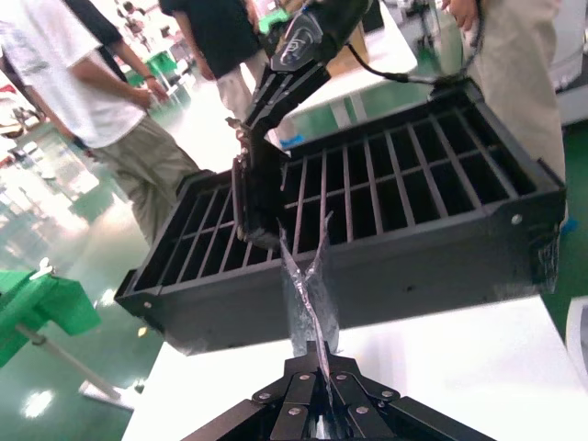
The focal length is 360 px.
Q: Can you tell how far the spot at (551, 86) is from the camera?
a: 41.0 in b: 87.4 in
A: a
Q: Between the spot at (207, 179) and the spot at (406, 62), what's closest to the camera?
a: the spot at (406, 62) b: the spot at (207, 179)
A: b
Q: How distant is the spot at (352, 180) from the spot at (207, 179)?
a: 12.5 in b: 25.8 in
A: a
Q: Tell me how far into the scene the spot at (502, 377) sits, measured from the camera.
a: 15.6 in b: 32.1 in
A: a
Q: I'm trying to tell which is farther from the camera, the spot at (352, 180) or the spot at (223, 160).
a: the spot at (223, 160) b: the spot at (352, 180)
A: a
Q: So how far away from us is the spot at (439, 307) in this picture?
a: 18.8 in b: 32.3 in
A: a
Q: Could you tell me how far apart the spot at (406, 62) and the spot at (223, 160) really are?
a: 60.0 in b: 92.7 in
A: b
Q: Please determine how far apart the spot at (439, 307) and the spot at (502, 377) are.
a: 6.0 in b: 4.2 in
A: b
